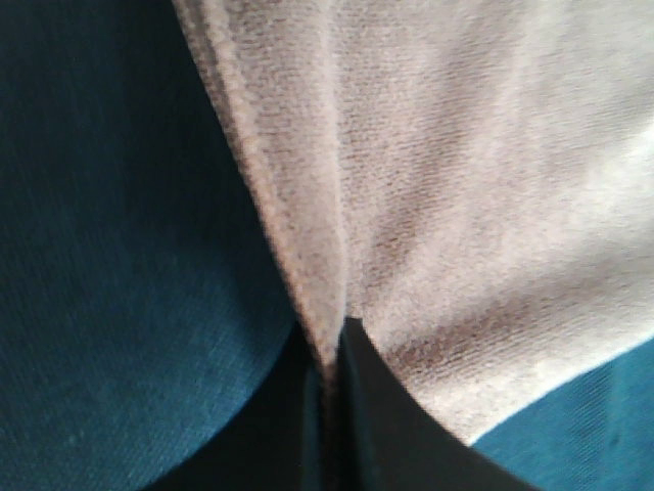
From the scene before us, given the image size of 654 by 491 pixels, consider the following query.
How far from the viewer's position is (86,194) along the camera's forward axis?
107 mm

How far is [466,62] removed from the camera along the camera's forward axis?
0.465ft

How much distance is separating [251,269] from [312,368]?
0.04 metres

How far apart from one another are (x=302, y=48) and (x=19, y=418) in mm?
104

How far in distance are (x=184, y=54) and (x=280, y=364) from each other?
6.8 cm

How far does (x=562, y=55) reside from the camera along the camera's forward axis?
0.522 ft

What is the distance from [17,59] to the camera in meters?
0.10

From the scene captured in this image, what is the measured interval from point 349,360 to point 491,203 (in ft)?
0.28

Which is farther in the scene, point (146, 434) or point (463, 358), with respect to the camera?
point (463, 358)

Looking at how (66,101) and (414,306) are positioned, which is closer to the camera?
(66,101)

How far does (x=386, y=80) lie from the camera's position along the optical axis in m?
0.14

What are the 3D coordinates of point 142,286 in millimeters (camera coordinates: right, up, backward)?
(-43, -15, -118)

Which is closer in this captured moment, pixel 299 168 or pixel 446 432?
pixel 446 432

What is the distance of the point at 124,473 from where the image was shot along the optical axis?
0.13 meters

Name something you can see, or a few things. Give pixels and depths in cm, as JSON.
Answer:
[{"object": "towel", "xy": [460, 184], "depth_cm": 15.0}]

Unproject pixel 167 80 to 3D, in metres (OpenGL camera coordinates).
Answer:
(-0.034, 0.031, -0.109)

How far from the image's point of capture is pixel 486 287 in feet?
0.55

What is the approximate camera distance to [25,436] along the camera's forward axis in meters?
0.11
